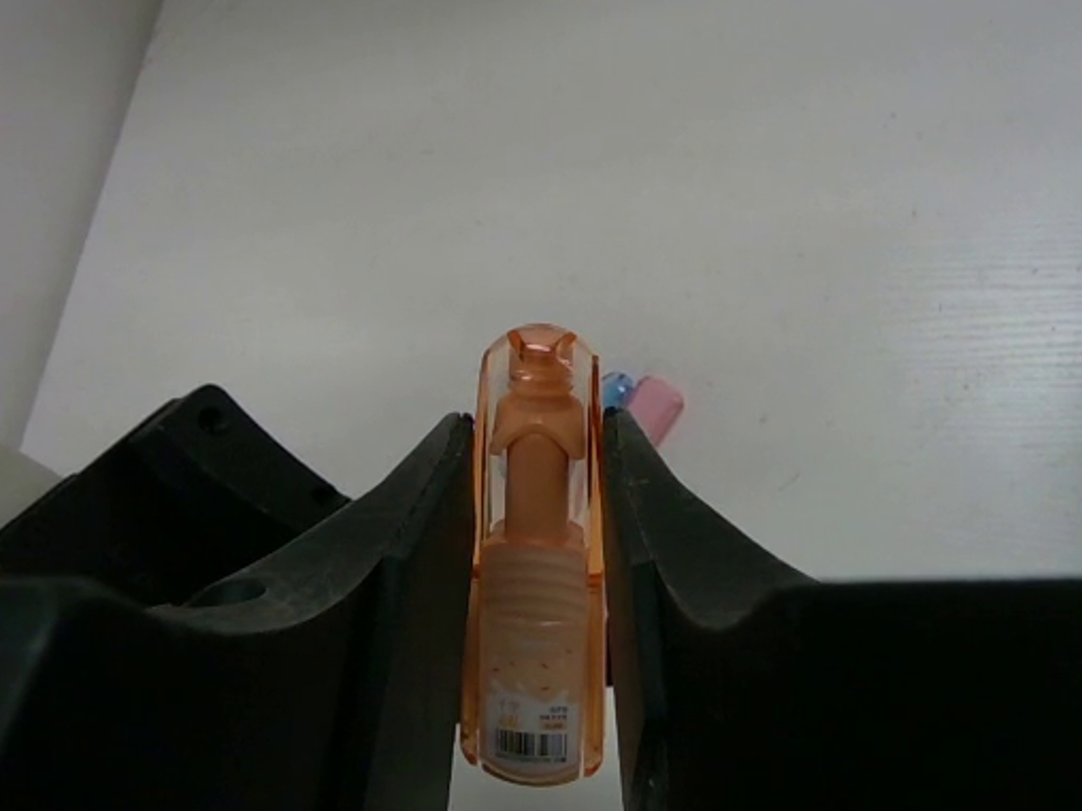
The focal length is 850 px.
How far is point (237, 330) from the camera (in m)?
0.639
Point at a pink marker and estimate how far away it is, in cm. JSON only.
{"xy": [654, 403], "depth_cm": 44.9}
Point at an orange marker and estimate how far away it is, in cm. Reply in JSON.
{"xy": [535, 616], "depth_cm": 14.6}
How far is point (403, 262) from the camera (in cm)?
58.1
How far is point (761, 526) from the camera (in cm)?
41.3
